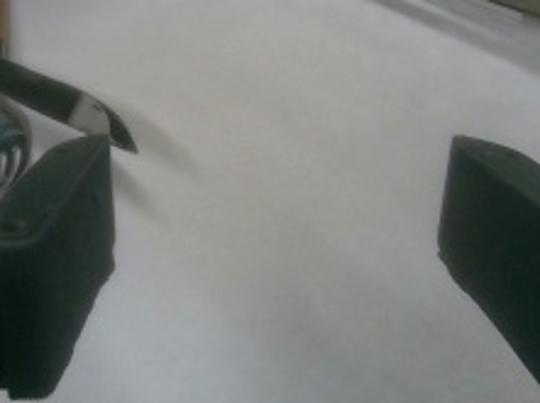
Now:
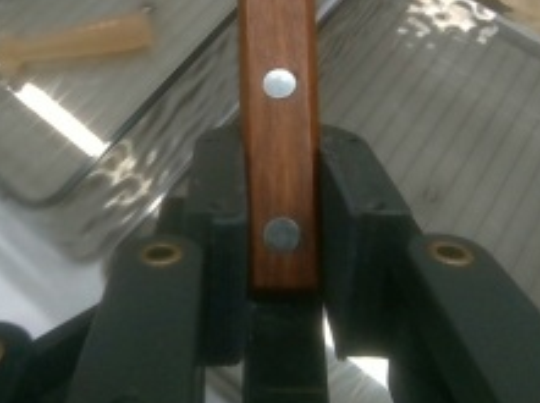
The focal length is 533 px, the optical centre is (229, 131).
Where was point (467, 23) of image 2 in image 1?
out of view
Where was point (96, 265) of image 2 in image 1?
out of view
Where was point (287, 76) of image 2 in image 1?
out of view
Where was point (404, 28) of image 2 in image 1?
out of view
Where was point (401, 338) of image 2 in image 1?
on the gripper
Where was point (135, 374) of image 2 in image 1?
on the gripper
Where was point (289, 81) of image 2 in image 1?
out of view
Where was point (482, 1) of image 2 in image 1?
out of view
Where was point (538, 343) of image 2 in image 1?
on the gripper
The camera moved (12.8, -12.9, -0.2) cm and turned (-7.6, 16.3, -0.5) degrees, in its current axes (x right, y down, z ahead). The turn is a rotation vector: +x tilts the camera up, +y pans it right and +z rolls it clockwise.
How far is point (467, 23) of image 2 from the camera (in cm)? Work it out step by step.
Same point in image 1: out of view, so can't triangulate
Depth ≈ 30.5 cm
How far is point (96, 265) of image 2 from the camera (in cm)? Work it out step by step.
Same point in image 1: out of view, so can't triangulate
Depth ≈ 23.3 cm
